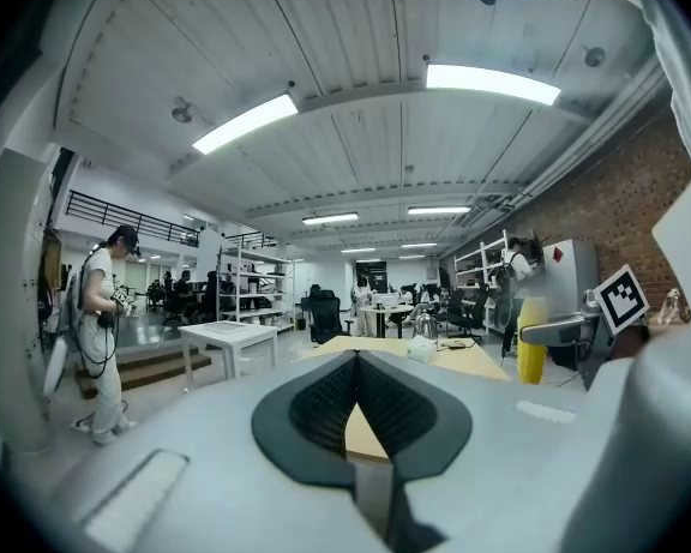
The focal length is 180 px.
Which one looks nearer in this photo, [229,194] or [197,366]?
[197,366]

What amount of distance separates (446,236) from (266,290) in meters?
5.149

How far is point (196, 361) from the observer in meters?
2.041

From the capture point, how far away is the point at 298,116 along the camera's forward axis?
4.180 feet

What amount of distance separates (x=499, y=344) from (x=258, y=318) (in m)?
4.646

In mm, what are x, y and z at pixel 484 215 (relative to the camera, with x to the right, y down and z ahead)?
(3215, -1389, 3410)

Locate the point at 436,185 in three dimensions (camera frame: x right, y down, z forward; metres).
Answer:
(1.577, -1.583, 2.712)

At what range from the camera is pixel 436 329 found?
3.297ft

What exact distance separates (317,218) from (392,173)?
1.701 metres

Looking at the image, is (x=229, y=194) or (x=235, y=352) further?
(x=229, y=194)

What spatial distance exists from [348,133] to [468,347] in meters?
2.338

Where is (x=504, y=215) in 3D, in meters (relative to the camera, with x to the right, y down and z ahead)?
(3.637, -1.358, 3.161)

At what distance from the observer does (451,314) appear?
3245mm

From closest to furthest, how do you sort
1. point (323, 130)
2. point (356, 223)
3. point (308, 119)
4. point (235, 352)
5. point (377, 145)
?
point (235, 352), point (308, 119), point (323, 130), point (377, 145), point (356, 223)

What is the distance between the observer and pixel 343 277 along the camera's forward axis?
542.7 cm

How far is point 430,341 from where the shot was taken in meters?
0.873

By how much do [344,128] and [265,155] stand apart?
1.120 metres

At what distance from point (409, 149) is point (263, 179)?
225.8 cm

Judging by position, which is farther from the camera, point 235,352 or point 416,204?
point 416,204

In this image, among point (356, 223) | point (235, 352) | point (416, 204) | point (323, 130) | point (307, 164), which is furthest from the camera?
point (356, 223)

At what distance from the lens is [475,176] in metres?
2.367

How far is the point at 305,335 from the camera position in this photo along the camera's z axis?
428.8 centimetres

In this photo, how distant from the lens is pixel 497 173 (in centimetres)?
217.3
